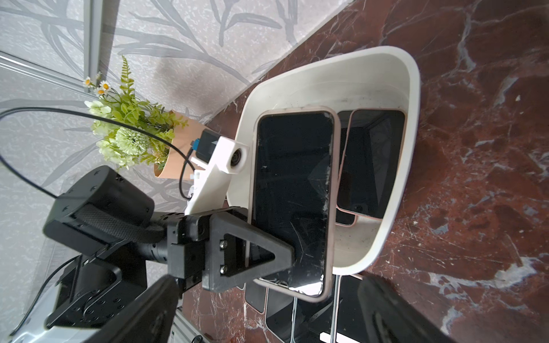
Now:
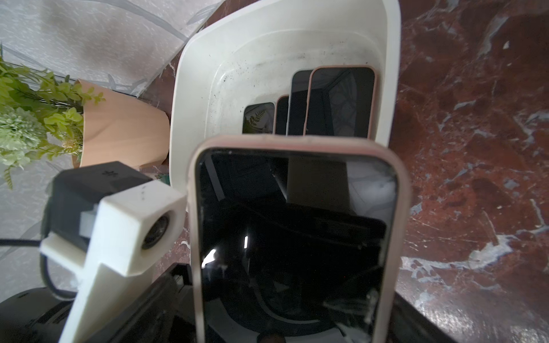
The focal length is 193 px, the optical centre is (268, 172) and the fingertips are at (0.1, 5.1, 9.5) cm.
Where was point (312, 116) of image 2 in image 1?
[352, 147]
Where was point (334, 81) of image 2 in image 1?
[374, 122]
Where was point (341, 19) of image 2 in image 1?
[377, 75]
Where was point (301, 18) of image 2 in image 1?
[346, 74]
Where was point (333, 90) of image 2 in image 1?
[374, 130]
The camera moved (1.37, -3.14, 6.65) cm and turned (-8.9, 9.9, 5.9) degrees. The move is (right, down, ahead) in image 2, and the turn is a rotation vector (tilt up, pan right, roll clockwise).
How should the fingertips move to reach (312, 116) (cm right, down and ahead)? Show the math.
In image 1: (352, 147)
Lens distortion: small
Corrected for the turn = (352, 147) rotated by (8.9, -9.9, -5.9) degrees = (313, 111)
Parallax in y = 111 - 116 = -5 px, too small to triangulate
Depth ≈ 23.0 cm
Right of the camera ≈ 5.3 cm
Down from the camera ≈ -6.2 cm
Offset = (right, down, depth) - fingertips = (5.3, -6.2, 23.0) - (0.1, 5.1, 9.5) = (5.2, -11.3, 13.5) cm
If I closed now, would that point be between the fingertips? no
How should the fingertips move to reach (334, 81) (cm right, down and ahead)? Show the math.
In image 1: (374, 122)
Lens distortion: small
Corrected for the turn = (374, 122) rotated by (8.9, -9.9, -5.9) degrees = (332, 84)
Parallax in y = 84 - 81 = 3 px, too small to triangulate
Depth ≈ 22.2 cm
Right of the camera ≈ 7.6 cm
Down from the camera ≈ -9.8 cm
Offset = (right, down, depth) - fingertips = (7.6, -9.8, 22.2) - (0.1, 5.1, 9.5) = (7.5, -14.9, 12.7) cm
If I closed now, would that point be between the fingertips? no
